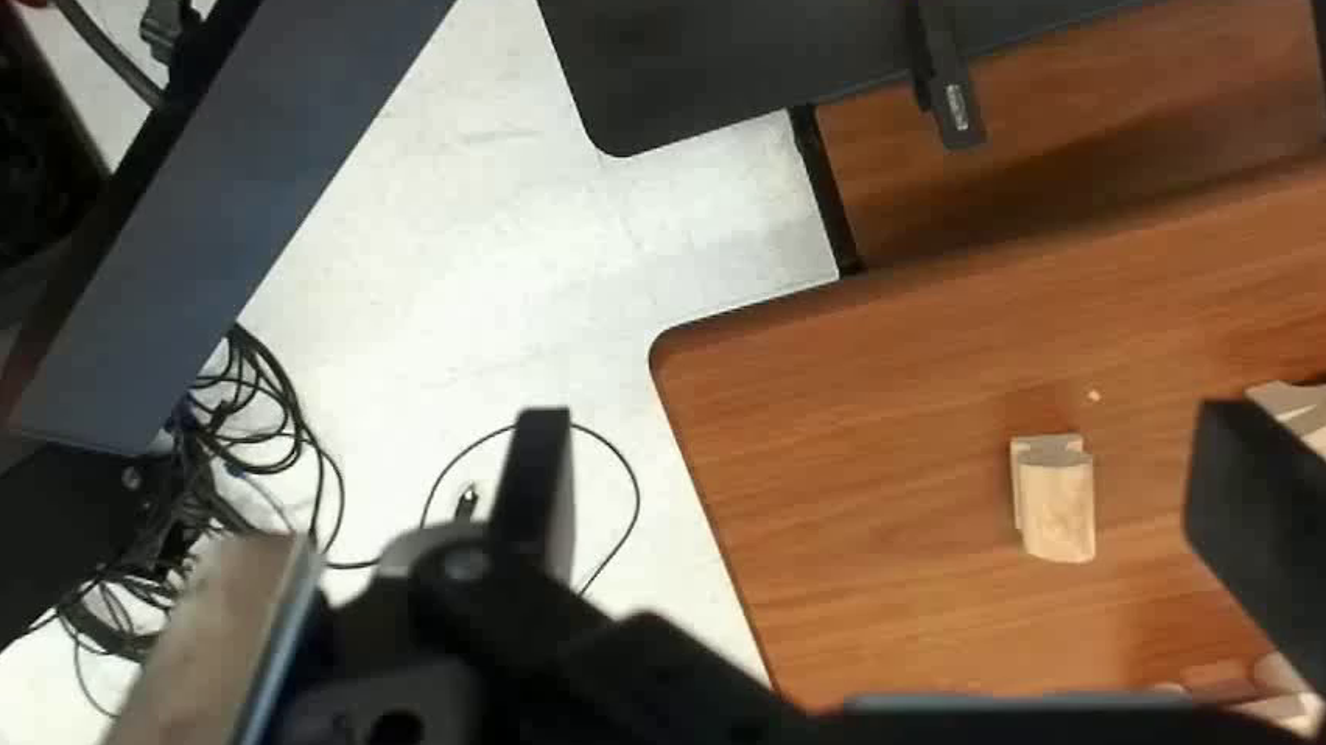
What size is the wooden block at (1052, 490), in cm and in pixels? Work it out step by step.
Actual size ≈ 5.7 cm
Endpoints: (1050, 436), (1056, 560)
Apparent size = √((1056 − 1050)² + (560 − 436)²) = 124 px
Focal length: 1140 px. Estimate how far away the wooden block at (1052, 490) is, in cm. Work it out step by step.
Depth = focal length × actual size / apparent size = 1140 × 5.7 / 124 = 52.4 cm
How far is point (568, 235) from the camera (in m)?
1.423
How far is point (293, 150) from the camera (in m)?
0.238
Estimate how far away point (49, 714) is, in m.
1.857
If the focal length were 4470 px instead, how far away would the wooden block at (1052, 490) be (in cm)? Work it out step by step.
Depth = focal length × actual size / apparent size = 4470 × 5.7 / 124 = 205.5 cm
